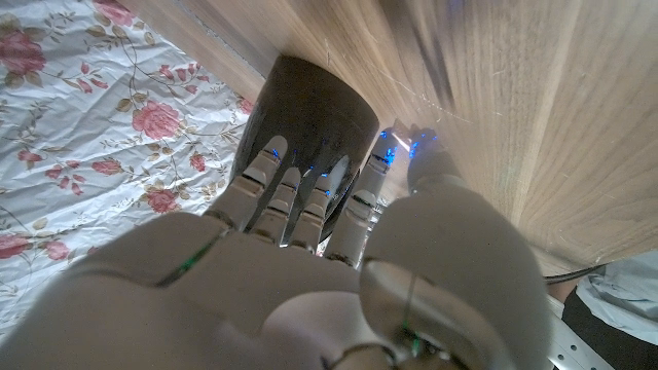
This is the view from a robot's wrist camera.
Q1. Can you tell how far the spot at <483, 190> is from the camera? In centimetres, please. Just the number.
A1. 31.7

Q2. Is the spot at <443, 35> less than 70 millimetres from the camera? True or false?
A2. false

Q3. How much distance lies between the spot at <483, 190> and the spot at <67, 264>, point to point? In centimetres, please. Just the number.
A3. 80.3

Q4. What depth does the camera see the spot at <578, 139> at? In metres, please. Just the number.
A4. 0.150

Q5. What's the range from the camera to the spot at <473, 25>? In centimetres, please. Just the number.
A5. 11.7

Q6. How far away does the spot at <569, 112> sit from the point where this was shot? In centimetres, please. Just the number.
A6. 13.4

